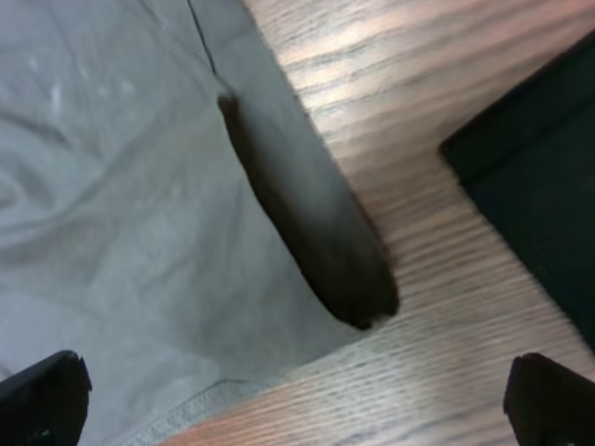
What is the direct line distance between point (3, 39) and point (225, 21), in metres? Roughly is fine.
0.10 m
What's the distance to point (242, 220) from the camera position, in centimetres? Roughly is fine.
18 cm
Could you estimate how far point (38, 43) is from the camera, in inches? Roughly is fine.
7 in
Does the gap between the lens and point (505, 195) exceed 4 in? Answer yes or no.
yes
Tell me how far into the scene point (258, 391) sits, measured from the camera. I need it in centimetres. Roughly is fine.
20 cm
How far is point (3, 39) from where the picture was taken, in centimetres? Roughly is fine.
18 cm
